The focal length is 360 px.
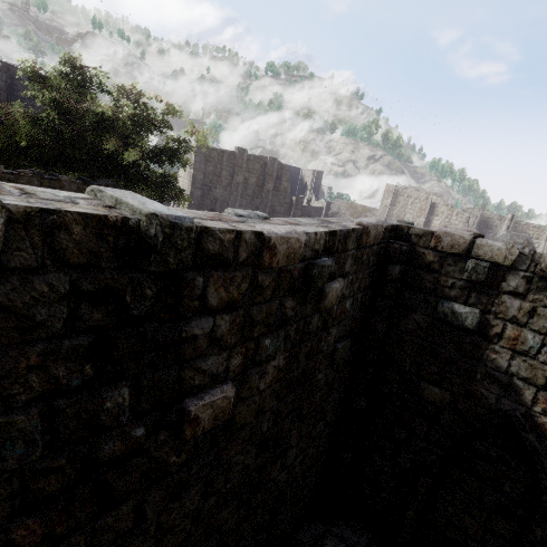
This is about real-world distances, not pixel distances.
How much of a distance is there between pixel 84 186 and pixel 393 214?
38.0 metres

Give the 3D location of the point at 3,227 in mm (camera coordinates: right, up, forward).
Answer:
(-1196, 204, 1658)

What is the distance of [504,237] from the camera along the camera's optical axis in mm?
6019

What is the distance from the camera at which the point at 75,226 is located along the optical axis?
195 centimetres

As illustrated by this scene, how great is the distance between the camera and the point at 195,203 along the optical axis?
146 feet

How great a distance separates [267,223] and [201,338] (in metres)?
1.35

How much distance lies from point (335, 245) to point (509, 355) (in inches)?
155

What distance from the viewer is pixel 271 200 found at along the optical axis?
4863 cm

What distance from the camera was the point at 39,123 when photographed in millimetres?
20533

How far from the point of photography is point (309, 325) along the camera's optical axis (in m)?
4.79

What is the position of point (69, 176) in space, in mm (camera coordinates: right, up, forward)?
(-11282, 5342, 20652)

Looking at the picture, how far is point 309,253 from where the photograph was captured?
13.4 ft

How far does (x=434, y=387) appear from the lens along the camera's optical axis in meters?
6.65

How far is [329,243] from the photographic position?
4.43m

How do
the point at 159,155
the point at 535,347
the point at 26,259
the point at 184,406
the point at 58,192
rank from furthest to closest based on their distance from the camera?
the point at 159,155
the point at 535,347
the point at 184,406
the point at 58,192
the point at 26,259

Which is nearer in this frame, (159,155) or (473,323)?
(473,323)

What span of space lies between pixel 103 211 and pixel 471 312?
6071mm

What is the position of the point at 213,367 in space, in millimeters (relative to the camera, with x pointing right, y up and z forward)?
(-550, -884, 3331)

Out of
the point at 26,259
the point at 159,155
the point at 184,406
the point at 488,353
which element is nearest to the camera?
the point at 26,259

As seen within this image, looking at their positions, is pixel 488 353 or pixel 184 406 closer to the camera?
pixel 184 406

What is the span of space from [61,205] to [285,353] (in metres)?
3.11

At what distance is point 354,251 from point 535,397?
406 centimetres

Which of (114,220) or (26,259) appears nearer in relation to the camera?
(26,259)
